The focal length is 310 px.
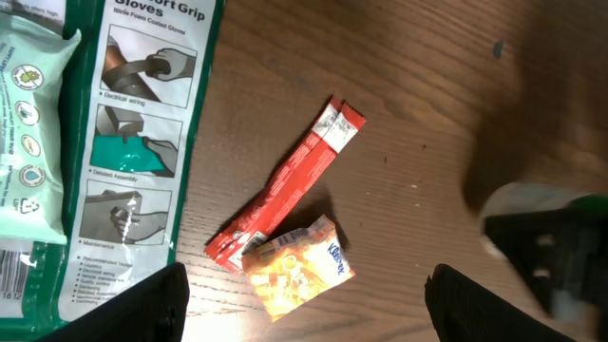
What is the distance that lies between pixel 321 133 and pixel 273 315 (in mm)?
138

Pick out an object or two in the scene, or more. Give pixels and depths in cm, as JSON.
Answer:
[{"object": "red sachet", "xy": [283, 183], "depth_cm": 22.8}]

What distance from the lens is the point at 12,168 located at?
0.17 meters

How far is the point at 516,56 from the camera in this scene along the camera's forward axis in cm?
27.6

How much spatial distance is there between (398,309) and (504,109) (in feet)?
0.69

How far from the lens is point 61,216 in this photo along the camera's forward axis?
0.18 metres

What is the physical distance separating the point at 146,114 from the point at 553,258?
0.27m

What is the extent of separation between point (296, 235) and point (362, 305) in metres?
0.11

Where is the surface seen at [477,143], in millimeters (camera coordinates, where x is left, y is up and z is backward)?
(-156, 25, -281)

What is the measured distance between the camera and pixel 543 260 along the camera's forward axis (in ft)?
0.64

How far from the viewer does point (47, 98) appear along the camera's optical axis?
0.16 meters

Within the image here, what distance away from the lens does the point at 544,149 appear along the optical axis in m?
0.30

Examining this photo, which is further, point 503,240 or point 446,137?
point 446,137

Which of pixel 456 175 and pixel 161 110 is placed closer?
pixel 161 110

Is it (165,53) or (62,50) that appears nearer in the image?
(62,50)

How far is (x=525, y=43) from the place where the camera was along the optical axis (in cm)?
27.7

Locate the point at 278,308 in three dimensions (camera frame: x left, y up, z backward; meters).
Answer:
(0.020, -0.098, -0.221)

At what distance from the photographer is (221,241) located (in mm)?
228
